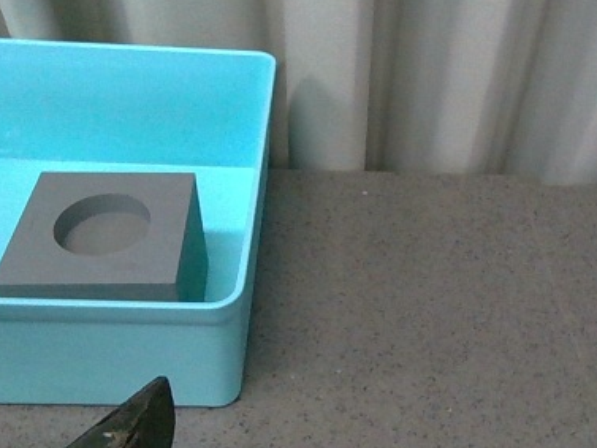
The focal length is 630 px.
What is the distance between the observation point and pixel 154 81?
1.584ft

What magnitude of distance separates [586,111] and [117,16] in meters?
0.38

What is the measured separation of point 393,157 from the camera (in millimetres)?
559

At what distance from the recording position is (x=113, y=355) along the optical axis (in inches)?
12.55

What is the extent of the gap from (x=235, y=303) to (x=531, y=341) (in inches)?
8.29

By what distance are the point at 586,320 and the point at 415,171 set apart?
21.1 cm

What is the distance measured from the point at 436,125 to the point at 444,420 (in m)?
0.27

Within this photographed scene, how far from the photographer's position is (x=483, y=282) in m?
0.43

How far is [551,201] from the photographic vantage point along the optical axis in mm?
506

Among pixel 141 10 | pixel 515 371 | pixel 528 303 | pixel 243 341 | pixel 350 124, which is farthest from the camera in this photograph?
pixel 350 124

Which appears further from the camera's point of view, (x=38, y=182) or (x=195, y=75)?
(x=195, y=75)

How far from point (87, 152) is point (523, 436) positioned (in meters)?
0.39

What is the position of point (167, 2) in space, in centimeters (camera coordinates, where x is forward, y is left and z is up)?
(46.2, 9.1, 15.5)

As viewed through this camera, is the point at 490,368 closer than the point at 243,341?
No

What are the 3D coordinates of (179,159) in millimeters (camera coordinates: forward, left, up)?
(526, 94, 52)

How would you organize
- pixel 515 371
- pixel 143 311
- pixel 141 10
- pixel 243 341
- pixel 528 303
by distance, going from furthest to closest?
pixel 141 10 > pixel 528 303 > pixel 515 371 > pixel 243 341 > pixel 143 311

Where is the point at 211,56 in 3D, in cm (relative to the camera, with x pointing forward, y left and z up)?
(46.8, 6.1, 12.0)

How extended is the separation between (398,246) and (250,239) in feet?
0.57

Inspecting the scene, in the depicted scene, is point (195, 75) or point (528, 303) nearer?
point (528, 303)

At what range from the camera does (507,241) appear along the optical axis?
46.8cm

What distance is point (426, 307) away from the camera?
417mm

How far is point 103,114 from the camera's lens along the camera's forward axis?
50.2 cm

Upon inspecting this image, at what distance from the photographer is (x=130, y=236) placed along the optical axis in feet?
1.20
